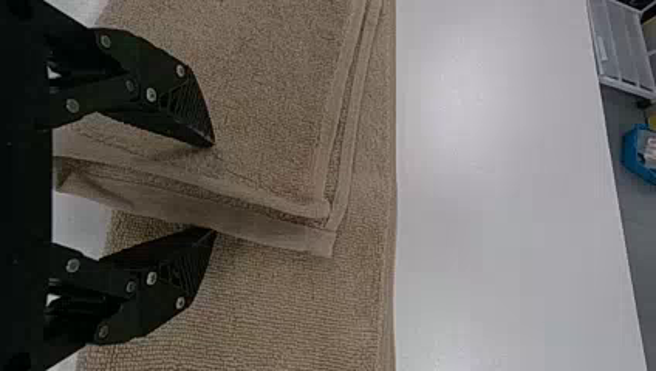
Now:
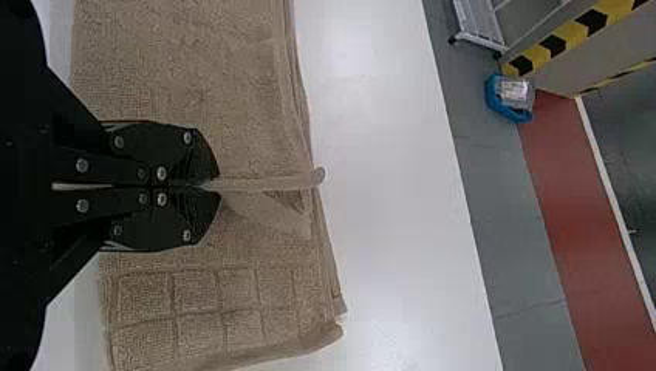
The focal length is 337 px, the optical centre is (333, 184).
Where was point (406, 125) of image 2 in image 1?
[569, 295]
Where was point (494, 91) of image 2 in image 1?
[635, 150]
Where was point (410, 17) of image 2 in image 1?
[585, 121]
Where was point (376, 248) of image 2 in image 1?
out of view
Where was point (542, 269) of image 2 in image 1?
out of view
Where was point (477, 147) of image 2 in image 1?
hidden
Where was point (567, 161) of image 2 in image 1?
out of view
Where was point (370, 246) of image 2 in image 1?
out of view
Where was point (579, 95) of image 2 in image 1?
out of view
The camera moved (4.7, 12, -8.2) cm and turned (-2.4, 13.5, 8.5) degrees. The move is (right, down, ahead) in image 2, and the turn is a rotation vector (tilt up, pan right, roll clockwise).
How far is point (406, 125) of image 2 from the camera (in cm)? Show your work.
Same point in image 1: (569, 295)
Lens distortion: small
With the camera's turn undone = (569, 295) rotated by (2.4, -13.5, -8.5) degrees = (475, 241)
Parallax in y = 241 - 125 = 116 px
Pixels from centre = 241 - 184 = 57 px
Depth = (focal length * move down - pixels from centre * move ahead) / parallax = (337 * 12 - 57 * (-8.2)) / 116 = (4044 - (-467.4)) / 116 = 4511.4 / 116 = 38.9 cm
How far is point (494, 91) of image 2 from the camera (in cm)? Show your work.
Same point in image 1: (635, 150)
Lens distortion: small
With the camera's turn undone = (635, 150) rotated by (2.4, -13.5, -8.5) degrees = (509, 109)
Parallax in y = 109 - 91 = 18 px
Pixels from centre = 109 - 184 = -75 px
Depth = (focal length * move down - pixels from centre * move ahead) / parallax = (337 * 12 - (-75) * (-8.2)) / 18 = (4044 - 615) / 18 = 3429 / 18 = 190.5 cm
